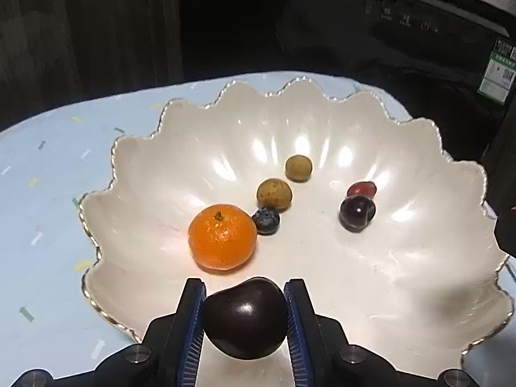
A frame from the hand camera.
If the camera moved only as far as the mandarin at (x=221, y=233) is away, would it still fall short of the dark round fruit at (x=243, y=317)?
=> no
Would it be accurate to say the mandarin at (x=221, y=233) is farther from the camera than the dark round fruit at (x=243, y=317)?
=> yes
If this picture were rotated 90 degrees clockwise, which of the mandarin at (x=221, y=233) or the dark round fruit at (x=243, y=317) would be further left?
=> the dark round fruit
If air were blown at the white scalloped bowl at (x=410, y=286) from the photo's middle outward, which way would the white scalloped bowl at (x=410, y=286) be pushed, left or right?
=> right
